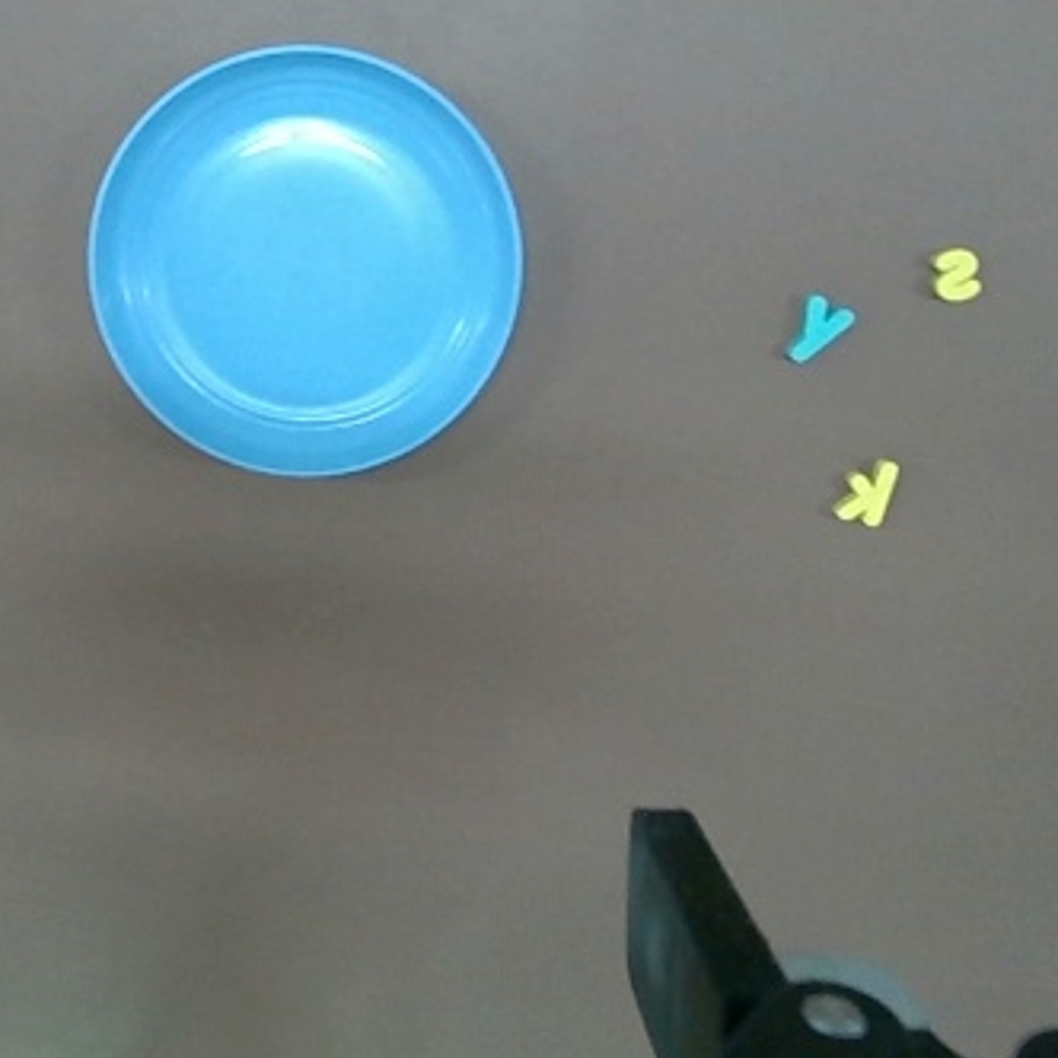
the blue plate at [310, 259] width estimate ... 19.9 centimetres
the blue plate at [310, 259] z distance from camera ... 57.9 centimetres
